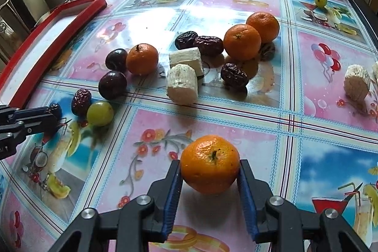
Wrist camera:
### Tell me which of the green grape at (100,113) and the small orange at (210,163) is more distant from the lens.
green grape

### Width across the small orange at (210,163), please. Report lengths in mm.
35

